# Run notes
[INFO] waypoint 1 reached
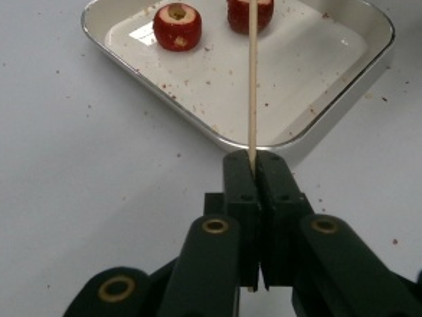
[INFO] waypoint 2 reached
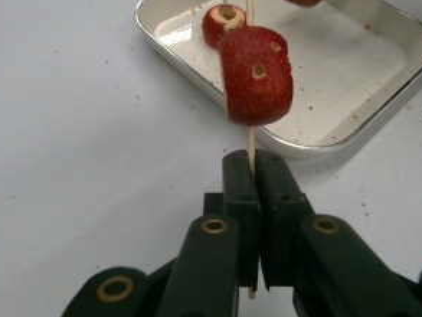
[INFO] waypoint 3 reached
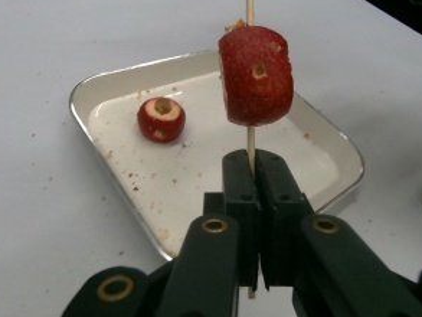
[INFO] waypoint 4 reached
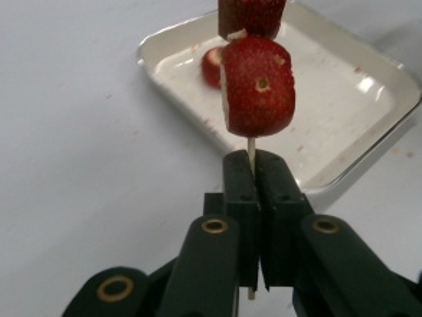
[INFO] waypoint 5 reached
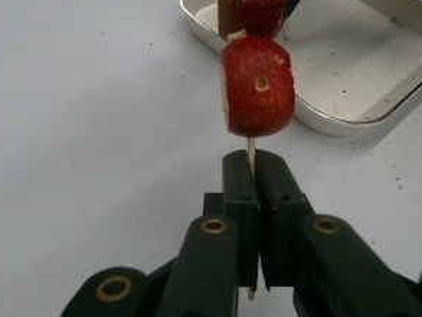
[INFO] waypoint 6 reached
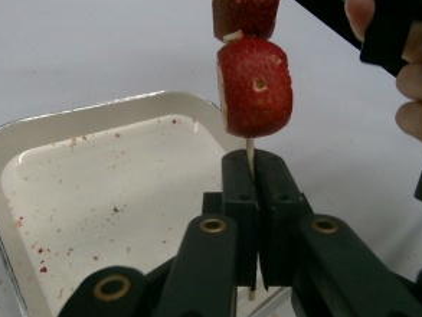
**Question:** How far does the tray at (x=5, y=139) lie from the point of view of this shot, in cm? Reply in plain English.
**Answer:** In this image, the depth of the tray at (x=5, y=139) is roughly 16.9 centimeters.

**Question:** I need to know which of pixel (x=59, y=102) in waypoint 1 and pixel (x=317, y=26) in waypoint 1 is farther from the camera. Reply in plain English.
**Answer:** Depth comparison of pixel (x=59, y=102) in waypoint 1 and pixel (x=317, y=26) in waypoint 1: the farther is pixel (x=317, y=26) in waypoint 1.

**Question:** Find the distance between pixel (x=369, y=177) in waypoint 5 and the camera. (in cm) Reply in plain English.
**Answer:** The picture puts pixel (x=369, y=177) in waypoint 5 at a depth of 15.5 centimeters.

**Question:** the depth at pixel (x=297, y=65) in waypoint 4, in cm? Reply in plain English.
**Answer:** Seen from the camera, pixel (x=297, y=65) in waypoint 4 lies at a depth of 23.1 centimeters.

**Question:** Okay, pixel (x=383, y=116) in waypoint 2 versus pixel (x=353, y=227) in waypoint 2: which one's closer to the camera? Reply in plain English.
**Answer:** When pixel (x=383, y=116) in waypoint 2 and pixel (x=353, y=227) in waypoint 2 are compared by distance to the camera, the closer is pixel (x=353, y=227) in waypoint 2.

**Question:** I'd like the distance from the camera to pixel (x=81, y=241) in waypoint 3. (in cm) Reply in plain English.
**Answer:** The depth of pixel (x=81, y=241) in waypoint 3 is 15.1 centimeters.

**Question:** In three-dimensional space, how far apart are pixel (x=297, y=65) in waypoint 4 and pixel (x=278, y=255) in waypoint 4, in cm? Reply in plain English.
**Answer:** Pixel (x=297, y=65) in waypoint 4 and pixel (x=278, y=255) in waypoint 4 are 18.8 centimeters apart.

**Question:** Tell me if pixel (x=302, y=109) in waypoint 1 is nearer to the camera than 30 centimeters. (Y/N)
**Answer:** Y

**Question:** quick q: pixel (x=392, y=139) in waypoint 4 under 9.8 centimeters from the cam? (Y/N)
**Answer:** N

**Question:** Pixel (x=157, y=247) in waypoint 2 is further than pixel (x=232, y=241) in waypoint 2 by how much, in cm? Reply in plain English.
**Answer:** The difference in camera distance, pixel (x=157, y=247) in waypoint 2 minus pixel (x=232, y=241) in waypoint 2, is 6.6 centimeters.

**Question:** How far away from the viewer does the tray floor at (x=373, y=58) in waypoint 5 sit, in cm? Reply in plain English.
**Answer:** The distance from the camera to the tray floor at (x=373, y=58) in waypoint 5 comes out to 20.5 centimeters.

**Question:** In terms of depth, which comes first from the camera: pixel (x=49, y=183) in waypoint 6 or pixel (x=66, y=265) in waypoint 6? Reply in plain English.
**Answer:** For pixel (x=49, y=183) in waypoint 6 versus pixel (x=66, y=265) in waypoint 6, closer to the camera is pixel (x=66, y=265) in waypoint 6.

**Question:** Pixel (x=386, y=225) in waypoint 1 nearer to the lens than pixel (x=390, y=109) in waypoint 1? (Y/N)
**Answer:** Y

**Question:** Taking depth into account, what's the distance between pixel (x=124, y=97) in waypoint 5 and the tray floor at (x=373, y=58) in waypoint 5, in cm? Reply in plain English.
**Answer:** The 3D distance between pixel (x=124, y=97) in waypoint 5 and the tray floor at (x=373, y=58) in waypoint 5 comes to 16.3 centimeters.

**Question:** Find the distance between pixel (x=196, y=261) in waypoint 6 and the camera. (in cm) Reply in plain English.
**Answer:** Pixel (x=196, y=261) in waypoint 6 has a depth from the camera of 6.1 centimeters.

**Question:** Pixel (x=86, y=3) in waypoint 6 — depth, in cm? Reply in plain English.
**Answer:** The distance from the camera to pixel (x=86, y=3) in waypoint 6 is 31.5 centimeters.

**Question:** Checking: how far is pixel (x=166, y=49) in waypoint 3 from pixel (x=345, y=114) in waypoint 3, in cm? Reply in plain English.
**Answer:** The distance separating pixel (x=166, y=49) in waypoint 3 and pixel (x=345, y=114) in waypoint 3 is roughly 16.4 centimeters.

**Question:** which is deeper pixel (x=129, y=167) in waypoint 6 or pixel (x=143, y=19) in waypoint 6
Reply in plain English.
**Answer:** Of pixel (x=129, y=167) in waypoint 6 and pixel (x=143, y=19) in waypoint 6, the one with the larger depth is pixel (x=143, y=19) in waypoint 6.

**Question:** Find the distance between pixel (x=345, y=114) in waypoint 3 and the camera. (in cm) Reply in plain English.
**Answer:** Pixel (x=345, y=114) in waypoint 3 is at a depth of 26.6 centimeters.

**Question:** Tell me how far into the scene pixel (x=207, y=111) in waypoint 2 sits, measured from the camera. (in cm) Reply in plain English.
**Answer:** Pixel (x=207, y=111) in waypoint 2 is at a depth of 17.2 centimeters.

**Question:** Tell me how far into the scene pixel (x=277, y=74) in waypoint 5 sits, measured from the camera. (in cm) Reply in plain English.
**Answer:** From where the picture was taken, pixel (x=277, y=74) in waypoint 5 is about 7.8 centimeters away.

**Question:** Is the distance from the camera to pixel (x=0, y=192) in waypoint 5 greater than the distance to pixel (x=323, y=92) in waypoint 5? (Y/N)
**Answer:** N

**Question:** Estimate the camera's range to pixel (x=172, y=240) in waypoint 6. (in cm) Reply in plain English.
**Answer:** The distance between the lens and pixel (x=172, y=240) in waypoint 6 is 17.0 centimeters.

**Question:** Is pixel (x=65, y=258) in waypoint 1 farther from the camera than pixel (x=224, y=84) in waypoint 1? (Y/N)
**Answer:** N

